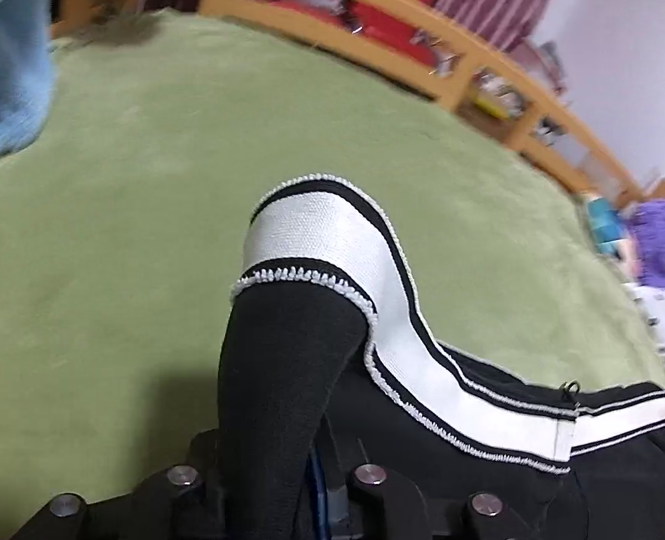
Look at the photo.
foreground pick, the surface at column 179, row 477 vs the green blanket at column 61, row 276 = The surface at column 179, row 477
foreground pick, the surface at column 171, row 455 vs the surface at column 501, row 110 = The surface at column 171, row 455
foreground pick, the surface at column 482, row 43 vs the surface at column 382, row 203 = The surface at column 382, row 203
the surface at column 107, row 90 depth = 42.8 centimeters
